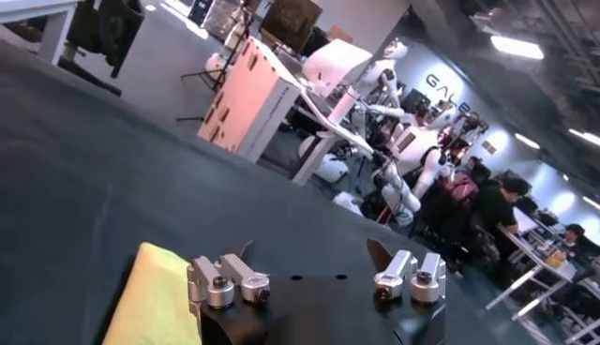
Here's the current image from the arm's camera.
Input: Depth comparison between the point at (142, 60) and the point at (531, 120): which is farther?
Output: It's the point at (531, 120).
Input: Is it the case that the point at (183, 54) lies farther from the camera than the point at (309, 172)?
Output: yes
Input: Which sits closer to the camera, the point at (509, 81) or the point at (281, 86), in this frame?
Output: The nearer one is the point at (281, 86).
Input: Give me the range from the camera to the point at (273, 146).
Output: The camera is 10.2 feet from the point at (273, 146).
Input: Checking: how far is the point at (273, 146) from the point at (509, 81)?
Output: 18.7 feet
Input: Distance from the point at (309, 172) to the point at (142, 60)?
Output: It's about 7.1 feet.
